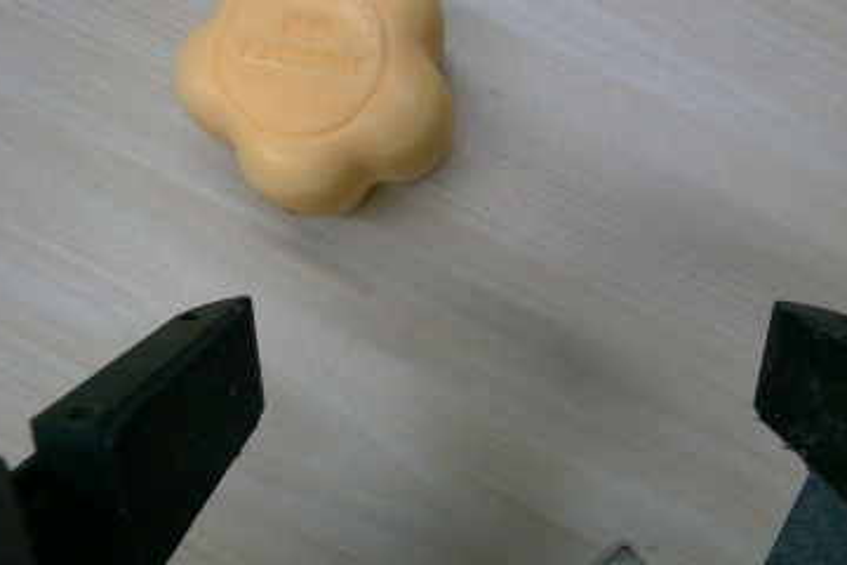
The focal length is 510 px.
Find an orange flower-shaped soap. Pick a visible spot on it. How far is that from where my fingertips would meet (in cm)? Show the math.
Where the fingertips would meet: at (500, 312), depth ≈ 11.2 cm
Orange flower-shaped soap: at (316, 100), depth ≈ 10.9 cm
Ahead = object depth - fingertip depth = 10.9 - 11.2 = -0.3 cm
Right of the fingertips ≈ -4.0 cm
Down from the fingertips ≈ -4.5 cm
Distance = √(ahead² + right² + down²) = √((-0.3)² + (-4.0)² + (-4.5)²) = 6.0 cm
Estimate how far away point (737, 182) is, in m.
0.138
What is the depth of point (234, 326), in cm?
8.2
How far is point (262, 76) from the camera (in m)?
0.110
